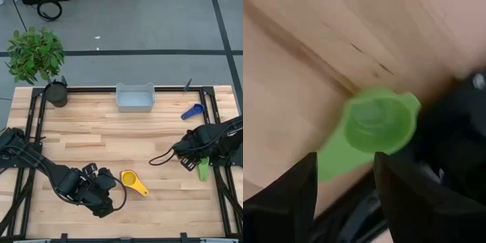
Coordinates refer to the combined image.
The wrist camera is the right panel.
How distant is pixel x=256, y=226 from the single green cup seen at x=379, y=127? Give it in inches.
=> Best guess: 7 inches.
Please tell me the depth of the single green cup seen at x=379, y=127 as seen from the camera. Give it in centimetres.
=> The depth is 21 centimetres.
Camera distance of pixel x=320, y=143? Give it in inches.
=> That's 8 inches.
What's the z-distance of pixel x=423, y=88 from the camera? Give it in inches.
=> 9 inches from the camera.
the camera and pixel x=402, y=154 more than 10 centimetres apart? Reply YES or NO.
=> YES
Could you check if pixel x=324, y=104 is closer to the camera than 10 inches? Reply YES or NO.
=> YES
